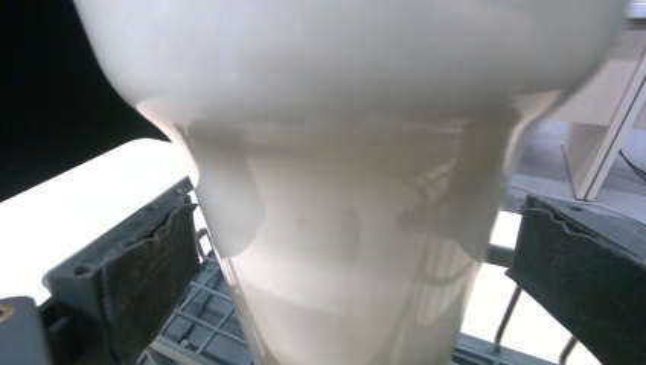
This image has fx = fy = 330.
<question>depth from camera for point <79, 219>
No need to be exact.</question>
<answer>34 cm</answer>
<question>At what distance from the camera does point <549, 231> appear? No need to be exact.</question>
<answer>8 cm</answer>
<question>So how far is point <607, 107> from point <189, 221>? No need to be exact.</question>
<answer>160 cm</answer>
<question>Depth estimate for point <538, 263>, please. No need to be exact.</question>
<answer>8 cm</answer>
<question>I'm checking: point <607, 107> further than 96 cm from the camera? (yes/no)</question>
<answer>yes</answer>
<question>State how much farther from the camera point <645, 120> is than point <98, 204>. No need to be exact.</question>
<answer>85 cm</answer>
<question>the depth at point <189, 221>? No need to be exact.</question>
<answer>8 cm</answer>
